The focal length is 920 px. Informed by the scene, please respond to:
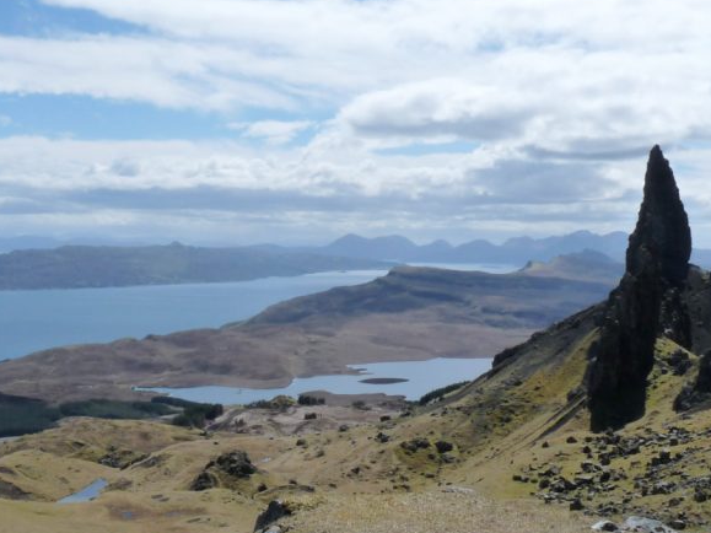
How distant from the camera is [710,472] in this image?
7032 cm

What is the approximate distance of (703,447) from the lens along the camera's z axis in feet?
253

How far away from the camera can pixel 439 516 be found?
39886 mm

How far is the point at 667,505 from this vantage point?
66.4m

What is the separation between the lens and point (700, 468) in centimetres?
7195

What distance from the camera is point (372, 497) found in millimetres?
44670

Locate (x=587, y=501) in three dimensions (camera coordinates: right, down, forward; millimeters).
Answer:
(18766, 19035, 74152)

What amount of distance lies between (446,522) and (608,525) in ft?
23.0

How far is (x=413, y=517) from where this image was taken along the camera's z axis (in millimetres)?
39439

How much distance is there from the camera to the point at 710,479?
224 feet

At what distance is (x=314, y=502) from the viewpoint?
42.7 m

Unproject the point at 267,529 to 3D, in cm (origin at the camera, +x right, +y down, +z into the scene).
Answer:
(-380, 1132, 3925)

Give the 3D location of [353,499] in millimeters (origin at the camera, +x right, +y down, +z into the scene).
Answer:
(-121, 11155, 43819)
